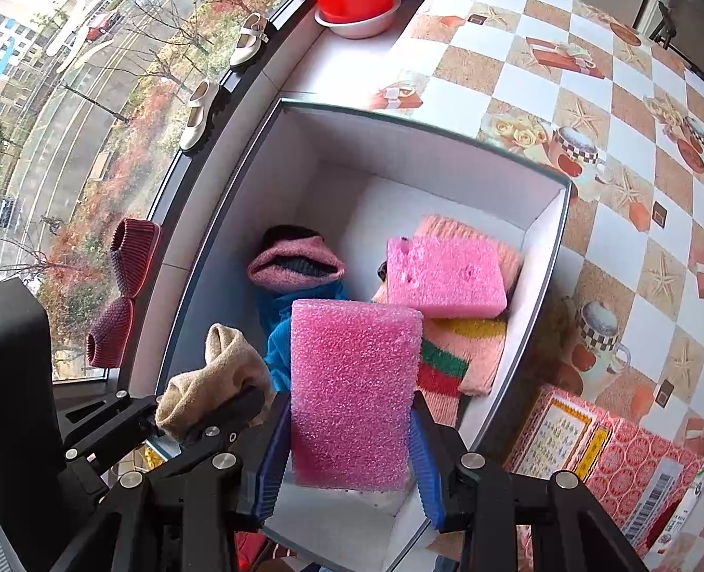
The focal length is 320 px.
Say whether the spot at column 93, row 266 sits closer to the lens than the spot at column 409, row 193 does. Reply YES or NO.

NO

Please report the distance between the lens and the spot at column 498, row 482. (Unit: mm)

60

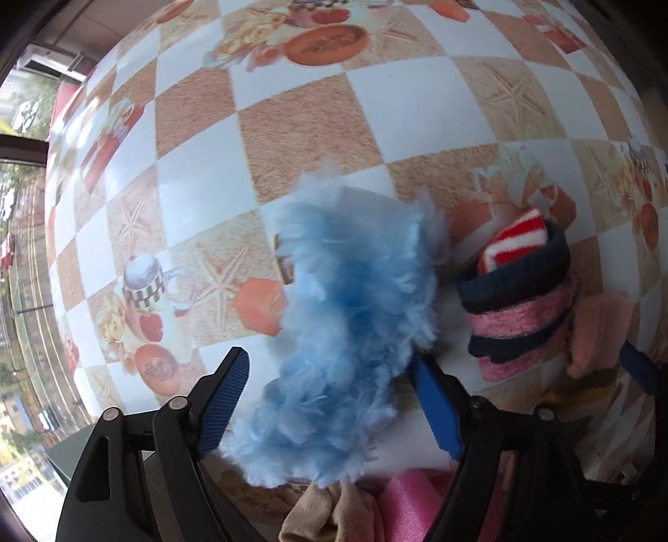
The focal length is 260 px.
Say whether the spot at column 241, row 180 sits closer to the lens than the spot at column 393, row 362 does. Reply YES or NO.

NO

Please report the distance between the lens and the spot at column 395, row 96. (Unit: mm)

103

